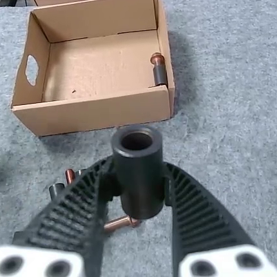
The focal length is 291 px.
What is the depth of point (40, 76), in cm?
43.6
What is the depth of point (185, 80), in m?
0.419
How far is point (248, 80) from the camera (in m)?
0.406
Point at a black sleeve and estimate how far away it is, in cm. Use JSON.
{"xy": [138, 171], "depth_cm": 11.4}
